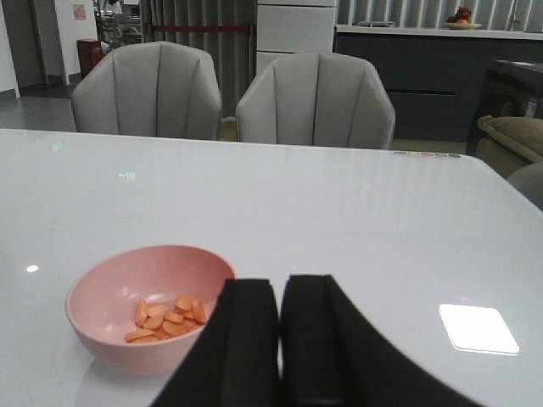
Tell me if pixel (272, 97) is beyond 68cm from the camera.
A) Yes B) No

A)

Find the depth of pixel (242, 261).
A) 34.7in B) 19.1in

B)

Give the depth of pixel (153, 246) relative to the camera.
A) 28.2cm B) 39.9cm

B)

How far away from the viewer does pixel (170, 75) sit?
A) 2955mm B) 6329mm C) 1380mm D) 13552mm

C)

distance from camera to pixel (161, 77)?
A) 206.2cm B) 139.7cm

B)

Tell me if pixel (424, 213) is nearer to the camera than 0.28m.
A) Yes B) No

B)

